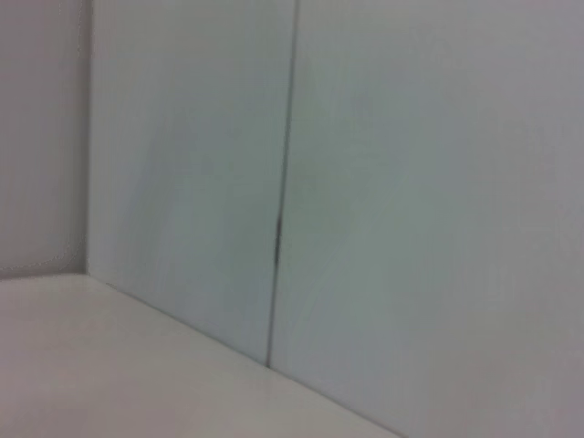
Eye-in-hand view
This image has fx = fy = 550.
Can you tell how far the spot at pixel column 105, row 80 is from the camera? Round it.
0.75m.
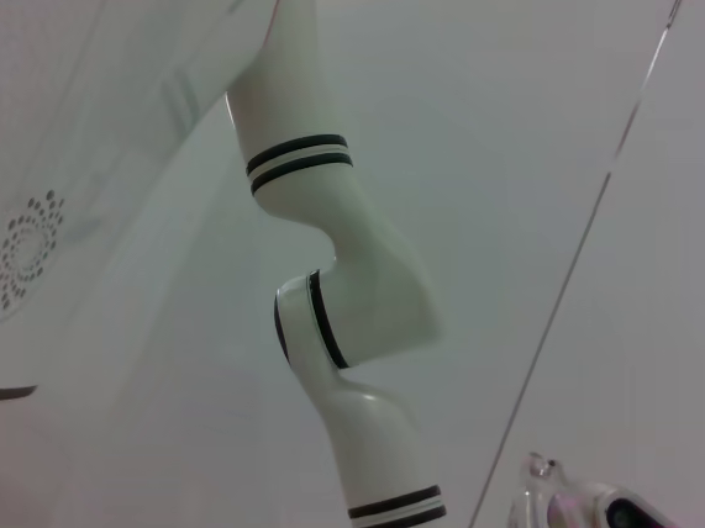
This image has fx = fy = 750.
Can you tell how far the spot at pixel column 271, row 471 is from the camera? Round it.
0.72m.
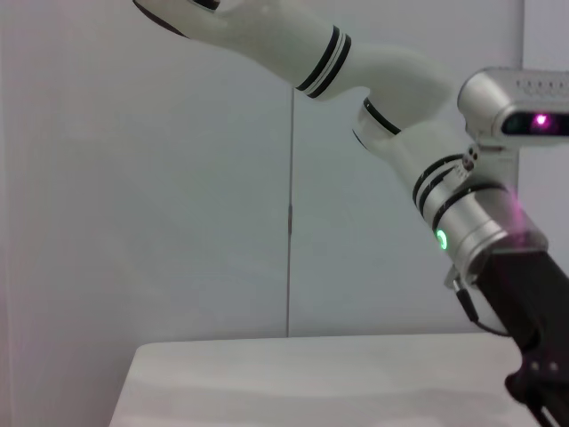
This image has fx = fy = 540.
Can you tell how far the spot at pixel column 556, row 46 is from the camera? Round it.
0.75m.
